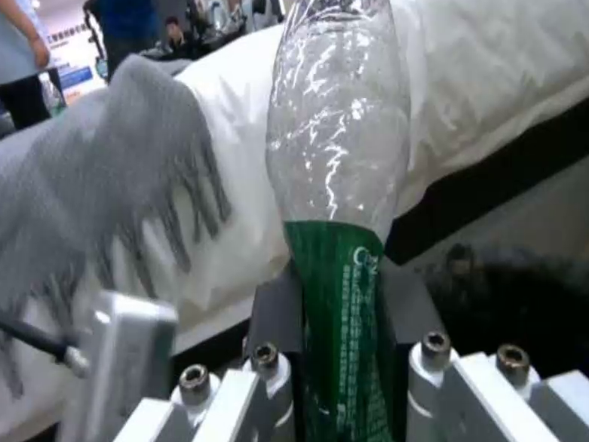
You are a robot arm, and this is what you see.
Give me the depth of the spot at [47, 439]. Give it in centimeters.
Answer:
52.8 centimeters
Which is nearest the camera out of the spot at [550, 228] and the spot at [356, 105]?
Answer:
the spot at [356, 105]
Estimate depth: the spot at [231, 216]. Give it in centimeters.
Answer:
52.3 centimeters
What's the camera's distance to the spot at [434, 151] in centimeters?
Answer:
62.3 centimeters
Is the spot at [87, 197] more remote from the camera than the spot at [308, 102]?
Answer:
yes
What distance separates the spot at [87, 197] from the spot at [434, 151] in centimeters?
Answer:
52.9 centimeters
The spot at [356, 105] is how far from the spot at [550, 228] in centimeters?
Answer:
87.5 centimeters
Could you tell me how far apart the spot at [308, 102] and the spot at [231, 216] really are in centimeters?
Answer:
41.1 centimeters
